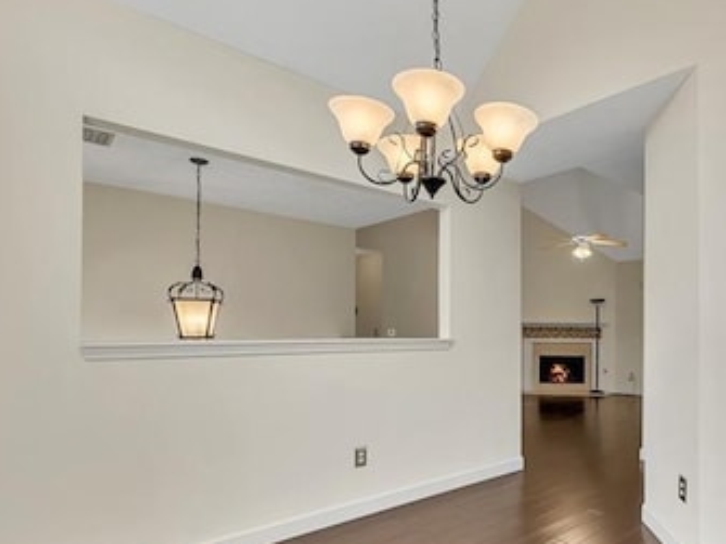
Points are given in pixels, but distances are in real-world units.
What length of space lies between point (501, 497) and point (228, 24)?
3278 mm

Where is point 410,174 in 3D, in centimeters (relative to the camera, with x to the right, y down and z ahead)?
(22, -38, 199)

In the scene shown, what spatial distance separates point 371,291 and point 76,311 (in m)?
5.06

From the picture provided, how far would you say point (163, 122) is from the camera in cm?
277

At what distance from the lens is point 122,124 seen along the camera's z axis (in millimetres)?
2694

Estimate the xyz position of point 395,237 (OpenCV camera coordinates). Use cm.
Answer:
(52, -43, 659)

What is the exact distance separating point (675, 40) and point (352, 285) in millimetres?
4943

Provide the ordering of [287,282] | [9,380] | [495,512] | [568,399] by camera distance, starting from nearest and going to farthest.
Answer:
[9,380], [495,512], [287,282], [568,399]

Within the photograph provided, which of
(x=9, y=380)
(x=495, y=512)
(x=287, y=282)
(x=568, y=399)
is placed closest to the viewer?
(x=9, y=380)

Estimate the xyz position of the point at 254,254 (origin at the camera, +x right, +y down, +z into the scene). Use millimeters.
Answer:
(-1083, -159, 6074)

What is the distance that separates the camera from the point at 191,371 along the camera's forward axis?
2771 millimetres

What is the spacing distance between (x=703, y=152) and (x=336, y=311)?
4.93 metres

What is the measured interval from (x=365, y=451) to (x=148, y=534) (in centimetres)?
119

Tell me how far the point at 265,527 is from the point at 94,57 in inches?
96.1

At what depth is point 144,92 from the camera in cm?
275

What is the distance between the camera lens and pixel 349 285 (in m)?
6.71

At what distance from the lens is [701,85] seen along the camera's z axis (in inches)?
83.4

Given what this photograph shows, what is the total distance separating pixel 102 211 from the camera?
5485mm

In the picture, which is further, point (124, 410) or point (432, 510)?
point (432, 510)

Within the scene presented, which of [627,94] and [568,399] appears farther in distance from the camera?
[568,399]

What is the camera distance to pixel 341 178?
10.8 ft

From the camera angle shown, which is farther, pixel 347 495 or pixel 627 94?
pixel 347 495

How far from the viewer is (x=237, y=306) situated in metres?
5.94
